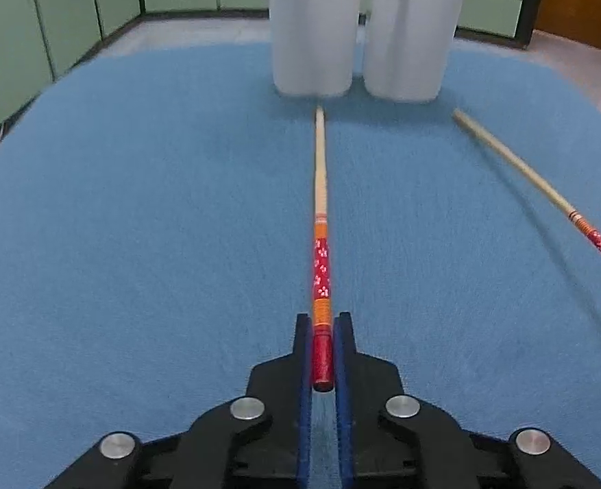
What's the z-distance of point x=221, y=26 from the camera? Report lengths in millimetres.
1866
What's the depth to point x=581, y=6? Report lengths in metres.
1.901
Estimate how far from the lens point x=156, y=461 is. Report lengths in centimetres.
6.8
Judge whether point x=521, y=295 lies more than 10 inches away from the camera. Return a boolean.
false
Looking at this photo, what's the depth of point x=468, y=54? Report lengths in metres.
0.415
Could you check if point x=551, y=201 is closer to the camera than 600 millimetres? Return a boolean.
true
